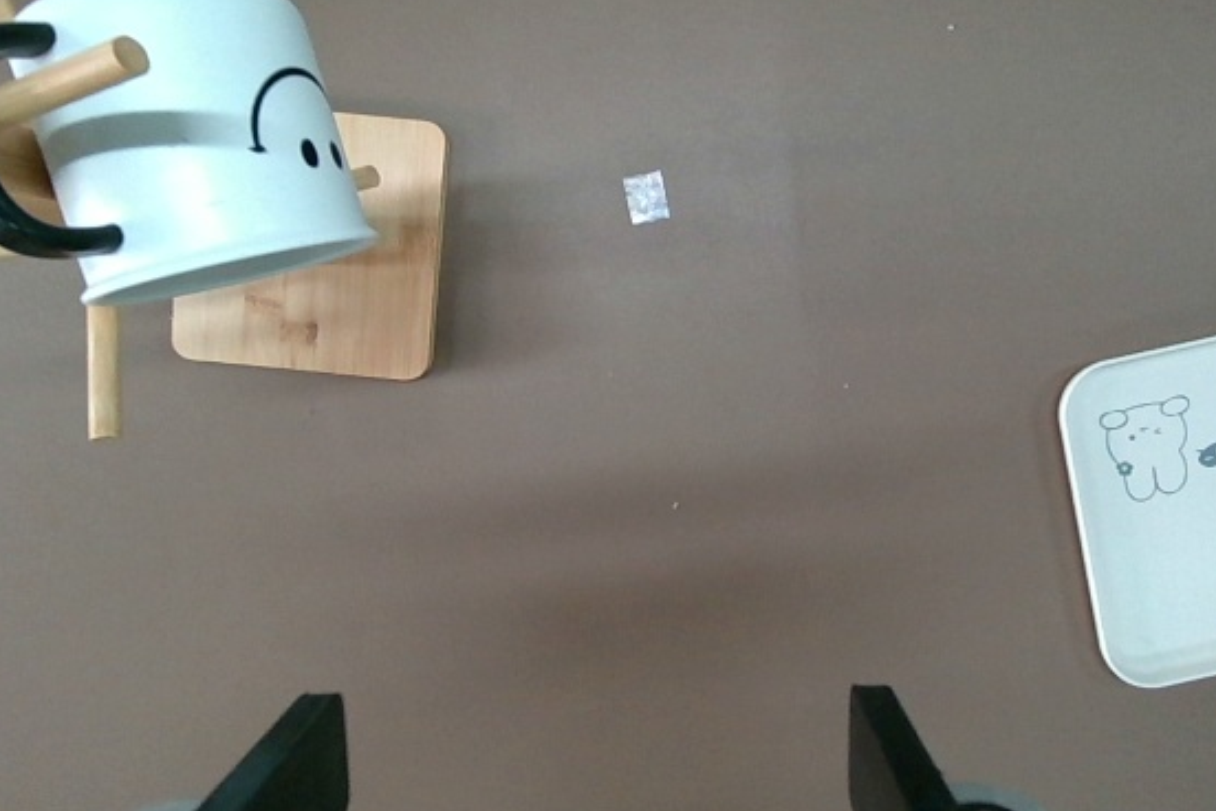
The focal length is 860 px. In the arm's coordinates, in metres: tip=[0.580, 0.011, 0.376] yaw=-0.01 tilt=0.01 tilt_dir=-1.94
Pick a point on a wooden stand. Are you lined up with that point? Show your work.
Wooden stand: at (318, 298)
Spot straight below the gripper: (643, 426)
Offset right in the picture ≈ -0.201 m
Offset up in the picture ≈ 0.086 m
Picture right, in the arm's axes = (cos(yaw), sin(yaw)) = (cos(-0.01), sin(-0.01)) = (1.000, -0.010)
Picture up, in the arm's axes = (-sin(yaw), cos(yaw)) = (0.010, 1.000)
Move = offset right × picture right + offset up × picture up = -0.201 × (1.000, -0.010) + 0.086 × (0.010, 1.000) = (-0.200, 0.088) m
Target = tip + move = (0.580, 0.011) + (-0.200, 0.088) = (0.380, 0.099) m
Distance to move = √((-0.200)² + 0.088²) = 0.219 m
Lined up (within 0.02 m)? 0.219 ≥ 0.02, so no
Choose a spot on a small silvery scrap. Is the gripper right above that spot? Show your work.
Small silvery scrap: at (644, 197)
Spot straight below the gripper: (643, 426)
Offset right in the picture ≈ 0.004 m
Offset up in the picture ≈ 0.145 m
Picture right, in the arm's axes = (cos(yaw), sin(yaw)) = (cos(-0.01), sin(-0.01)) = (1.000, -0.010)
Picture up, in the arm's axes = (-sin(yaw), cos(yaw)) = (0.010, 1.000)
Move = offset right × picture right + offset up × picture up = 0.004 × (1.000, -0.010) + 0.145 × (0.010, 1.000) = (0.005, 0.145) m
Target = tip + move = (0.580, 0.011) + (0.005, 0.145) = (0.585, 0.156) m
Distance to move = √(0.005² + 0.145²) = 0.145 m
Lined up (within 0.02 m)? 0.145 ≥ 0.02, so no
